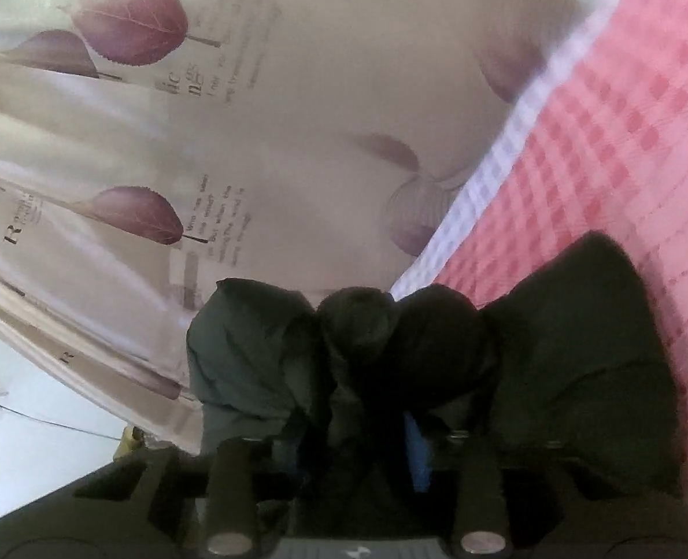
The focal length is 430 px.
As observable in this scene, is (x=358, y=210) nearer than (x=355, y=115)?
No

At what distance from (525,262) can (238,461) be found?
0.733 feet

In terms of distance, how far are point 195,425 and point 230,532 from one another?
1267 mm

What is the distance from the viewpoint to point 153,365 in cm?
88.0

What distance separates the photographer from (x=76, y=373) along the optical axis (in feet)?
3.742

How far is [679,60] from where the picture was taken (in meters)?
0.136

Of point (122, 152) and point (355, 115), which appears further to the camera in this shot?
point (122, 152)

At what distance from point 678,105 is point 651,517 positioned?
6.90 inches

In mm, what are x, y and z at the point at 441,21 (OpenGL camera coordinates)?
(73, 201, -281)

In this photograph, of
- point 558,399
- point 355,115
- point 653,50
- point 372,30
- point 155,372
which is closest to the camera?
point 558,399

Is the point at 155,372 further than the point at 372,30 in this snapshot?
Yes

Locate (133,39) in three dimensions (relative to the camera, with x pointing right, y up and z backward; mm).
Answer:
(-197, 230, -321)

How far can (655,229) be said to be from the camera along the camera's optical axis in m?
0.134

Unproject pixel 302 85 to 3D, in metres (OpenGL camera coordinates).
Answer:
(-0.038, 0.173, -0.352)

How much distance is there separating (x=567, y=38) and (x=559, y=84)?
46 mm

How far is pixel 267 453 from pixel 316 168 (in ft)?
1.241

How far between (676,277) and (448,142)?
27.5cm

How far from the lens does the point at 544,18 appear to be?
253 millimetres

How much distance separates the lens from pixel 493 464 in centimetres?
7.6

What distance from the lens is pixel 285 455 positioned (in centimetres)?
9.0

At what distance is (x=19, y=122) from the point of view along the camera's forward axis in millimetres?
461

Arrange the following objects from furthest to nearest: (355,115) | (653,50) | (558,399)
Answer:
(355,115) > (653,50) > (558,399)

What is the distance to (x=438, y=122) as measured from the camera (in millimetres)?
349
